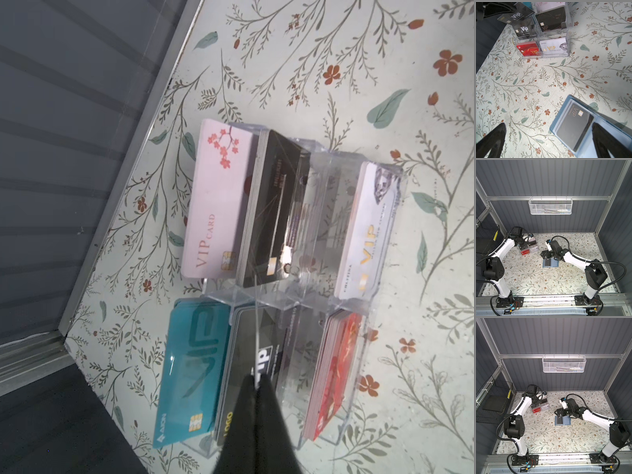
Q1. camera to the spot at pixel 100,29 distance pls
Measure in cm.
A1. 27.7cm.

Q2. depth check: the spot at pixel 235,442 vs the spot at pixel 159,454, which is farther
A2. The spot at pixel 159,454.

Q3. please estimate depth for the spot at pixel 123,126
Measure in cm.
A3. 35.3cm.

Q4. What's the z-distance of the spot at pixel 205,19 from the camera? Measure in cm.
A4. 28.0cm.

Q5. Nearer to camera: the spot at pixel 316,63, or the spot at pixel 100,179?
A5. The spot at pixel 316,63.

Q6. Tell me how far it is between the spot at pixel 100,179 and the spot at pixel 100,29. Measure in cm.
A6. 16.2cm.

